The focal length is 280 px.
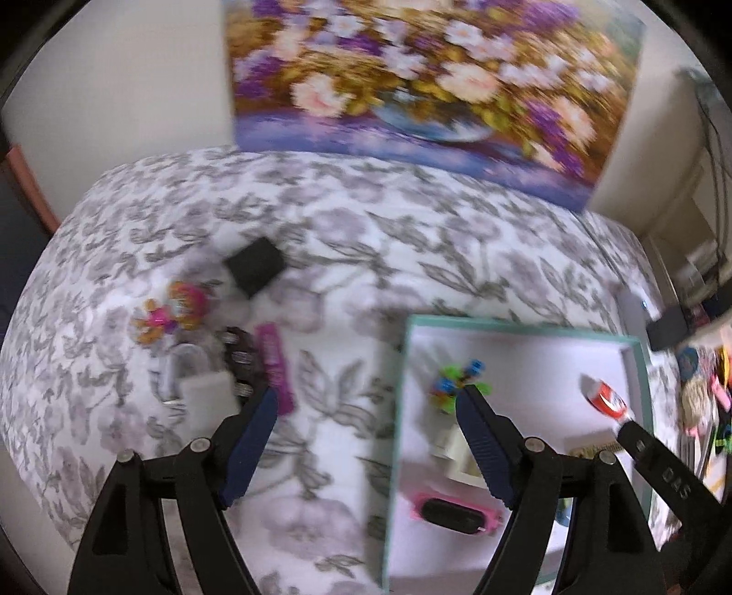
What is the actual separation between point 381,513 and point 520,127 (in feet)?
1.513

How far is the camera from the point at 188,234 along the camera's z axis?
297 mm

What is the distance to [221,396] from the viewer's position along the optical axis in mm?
180

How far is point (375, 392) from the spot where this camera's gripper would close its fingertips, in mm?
92

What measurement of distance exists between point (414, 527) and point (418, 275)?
223mm

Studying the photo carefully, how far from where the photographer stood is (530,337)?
0.740ft

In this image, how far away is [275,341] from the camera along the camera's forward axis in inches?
8.87

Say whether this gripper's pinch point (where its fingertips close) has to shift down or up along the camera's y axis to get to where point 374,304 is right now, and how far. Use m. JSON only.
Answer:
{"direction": "up", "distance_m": 0.044}

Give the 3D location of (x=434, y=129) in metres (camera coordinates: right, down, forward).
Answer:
(0.095, -0.253, 0.317)

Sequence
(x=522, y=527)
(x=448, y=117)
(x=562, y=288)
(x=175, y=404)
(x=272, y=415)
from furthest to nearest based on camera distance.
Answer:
(x=448, y=117) → (x=562, y=288) → (x=175, y=404) → (x=272, y=415) → (x=522, y=527)

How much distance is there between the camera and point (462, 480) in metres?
0.158

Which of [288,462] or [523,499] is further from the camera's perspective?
[288,462]

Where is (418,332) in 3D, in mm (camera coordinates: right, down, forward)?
(45, 15, 231)

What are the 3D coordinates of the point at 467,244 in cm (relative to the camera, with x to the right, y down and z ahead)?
(11.3, -7.8, 29.0)

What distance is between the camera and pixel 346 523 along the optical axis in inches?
6.60

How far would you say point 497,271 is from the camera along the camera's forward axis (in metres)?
0.276

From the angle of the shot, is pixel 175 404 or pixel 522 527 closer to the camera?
pixel 522 527

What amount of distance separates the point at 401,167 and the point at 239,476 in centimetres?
39.8

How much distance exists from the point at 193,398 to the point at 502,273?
0.309 metres

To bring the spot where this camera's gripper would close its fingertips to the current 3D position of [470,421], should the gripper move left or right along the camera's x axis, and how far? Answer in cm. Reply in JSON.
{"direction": "right", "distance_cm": 4.0}

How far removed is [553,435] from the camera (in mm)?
194

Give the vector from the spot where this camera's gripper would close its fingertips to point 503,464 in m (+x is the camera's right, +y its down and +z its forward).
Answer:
(0.041, 0.010, -0.063)

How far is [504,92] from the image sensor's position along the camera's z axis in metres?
0.243

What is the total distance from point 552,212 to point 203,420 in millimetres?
494

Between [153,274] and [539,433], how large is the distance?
1.393ft

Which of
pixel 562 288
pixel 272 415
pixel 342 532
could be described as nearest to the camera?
pixel 272 415

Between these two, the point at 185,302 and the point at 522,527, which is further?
the point at 185,302
